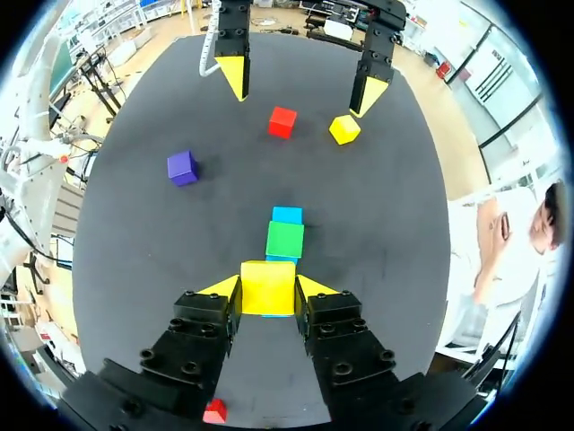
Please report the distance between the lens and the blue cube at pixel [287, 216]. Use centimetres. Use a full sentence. From the lens, the blue cube at pixel [287, 216] is about 19.5 centimetres away.
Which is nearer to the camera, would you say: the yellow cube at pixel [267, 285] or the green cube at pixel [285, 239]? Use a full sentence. Between the yellow cube at pixel [267, 285] and the green cube at pixel [285, 239], the lens is nearest to the yellow cube.
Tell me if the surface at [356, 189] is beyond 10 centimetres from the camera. Yes
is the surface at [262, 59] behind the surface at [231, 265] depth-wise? Yes
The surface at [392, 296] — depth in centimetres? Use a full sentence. Relative to the camera, the surface at [392, 296] sits at a depth of 21.0 centimetres.
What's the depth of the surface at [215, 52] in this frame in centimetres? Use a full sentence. Judging by eye, the surface at [215, 52] is 9.1 centimetres from the camera.
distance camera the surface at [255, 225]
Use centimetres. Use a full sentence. Looking through the camera, the surface at [255, 225] is about 22.1 centimetres away.
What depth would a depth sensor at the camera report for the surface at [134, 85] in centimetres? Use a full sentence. The surface at [134, 85] lies at roughly 27.5 centimetres from the camera.
